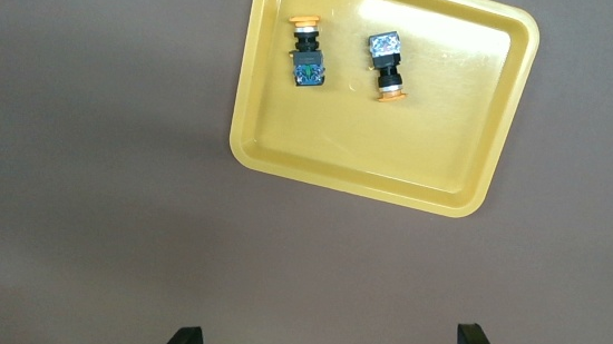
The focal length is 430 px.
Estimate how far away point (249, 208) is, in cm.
59.0
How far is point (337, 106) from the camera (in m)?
0.553
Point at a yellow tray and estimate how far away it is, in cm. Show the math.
Pixel: (425, 150)
Edges: (244, 50), (512, 120)
Apparent size = √((512 − 244)² + (120 − 50)²) = 277 px
Real size ≈ 33.2 cm
Depth = focal length × real size / apparent size = 430 × 33.2 / 277 = 51.5 cm
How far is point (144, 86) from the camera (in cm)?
54.6
